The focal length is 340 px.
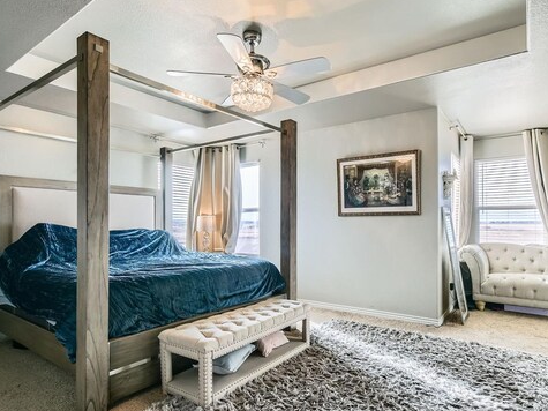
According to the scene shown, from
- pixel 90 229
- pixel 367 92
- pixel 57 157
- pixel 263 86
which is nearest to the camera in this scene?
pixel 90 229

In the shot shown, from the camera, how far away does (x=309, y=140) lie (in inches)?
195

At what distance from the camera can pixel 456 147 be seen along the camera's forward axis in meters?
4.91

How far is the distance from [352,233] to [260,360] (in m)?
2.36

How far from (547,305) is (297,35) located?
4188 mm

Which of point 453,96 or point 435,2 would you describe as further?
point 453,96

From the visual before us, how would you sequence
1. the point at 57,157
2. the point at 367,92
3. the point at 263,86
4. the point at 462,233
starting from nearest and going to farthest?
the point at 263,86 → the point at 367,92 → the point at 57,157 → the point at 462,233

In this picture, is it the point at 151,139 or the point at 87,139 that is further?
the point at 151,139

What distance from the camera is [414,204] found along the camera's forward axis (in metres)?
3.94

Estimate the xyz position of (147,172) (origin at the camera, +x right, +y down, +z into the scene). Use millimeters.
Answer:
(-1819, -465, 5059)

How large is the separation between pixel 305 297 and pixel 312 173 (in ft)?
5.92

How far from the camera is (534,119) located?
4.34 m

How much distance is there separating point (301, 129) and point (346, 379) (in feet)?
11.5

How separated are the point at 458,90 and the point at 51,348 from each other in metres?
4.15

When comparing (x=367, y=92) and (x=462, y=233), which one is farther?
(x=462, y=233)

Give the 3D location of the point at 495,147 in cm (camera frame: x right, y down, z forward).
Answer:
(349, -91, 515)

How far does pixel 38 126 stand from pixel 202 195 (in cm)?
234

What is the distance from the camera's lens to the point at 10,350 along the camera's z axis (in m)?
3.21

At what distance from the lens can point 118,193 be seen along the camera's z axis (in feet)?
15.0

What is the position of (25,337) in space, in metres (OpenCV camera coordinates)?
(-1.94, 1.04, 2.75)

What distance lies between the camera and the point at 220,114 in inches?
185

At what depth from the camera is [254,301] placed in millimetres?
3191

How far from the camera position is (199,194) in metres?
5.67
